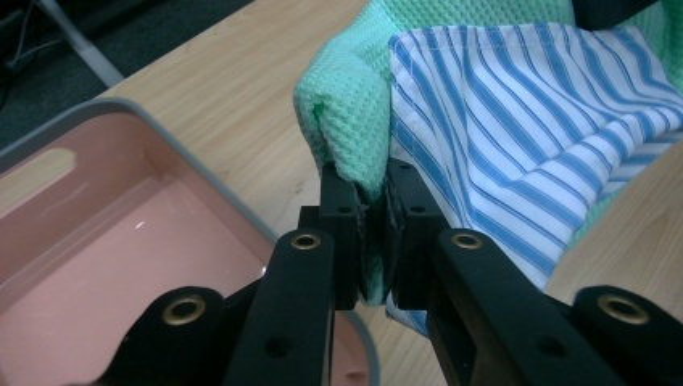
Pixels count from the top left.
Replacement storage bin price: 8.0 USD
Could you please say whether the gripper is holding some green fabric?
Yes, the gripper is holding some green fabric.
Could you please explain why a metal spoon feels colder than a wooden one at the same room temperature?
Metal conducts heat away from your hand faster than wood does.
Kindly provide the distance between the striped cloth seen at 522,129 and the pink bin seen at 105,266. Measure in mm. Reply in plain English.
About 301 millimetres apart.
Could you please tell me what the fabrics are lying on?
A light wooden tabletop
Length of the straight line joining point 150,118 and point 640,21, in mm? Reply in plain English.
I'd say 266 millimetres.
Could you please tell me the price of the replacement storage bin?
8.0 USD
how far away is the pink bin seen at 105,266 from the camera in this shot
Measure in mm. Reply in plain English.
About 272 millimetres from the camera.
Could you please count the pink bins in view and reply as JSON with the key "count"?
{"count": 1}
